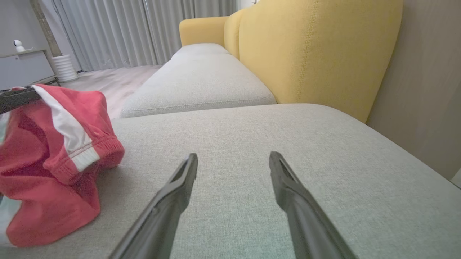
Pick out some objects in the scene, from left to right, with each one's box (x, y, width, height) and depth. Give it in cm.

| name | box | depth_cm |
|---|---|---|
| white plant pot | [52, 55, 26, 27] | 256.8 |
| gray curtain | [54, 0, 183, 71] | 304.9 |

